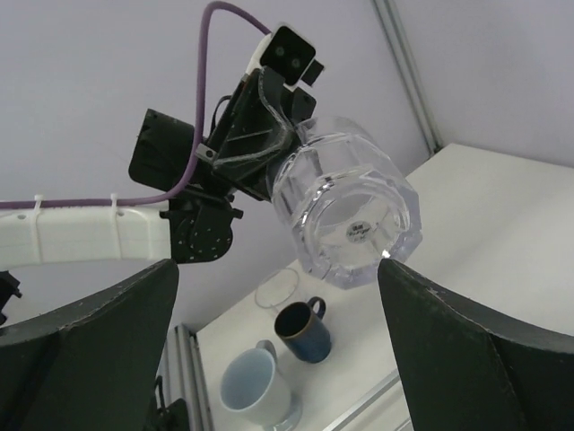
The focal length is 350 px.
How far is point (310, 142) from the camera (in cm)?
20.6
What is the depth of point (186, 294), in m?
0.774
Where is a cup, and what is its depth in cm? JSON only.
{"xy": [244, 392], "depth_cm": 47.4}
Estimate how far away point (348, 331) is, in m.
0.543
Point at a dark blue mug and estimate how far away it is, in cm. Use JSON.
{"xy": [311, 347], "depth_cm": 50.4}
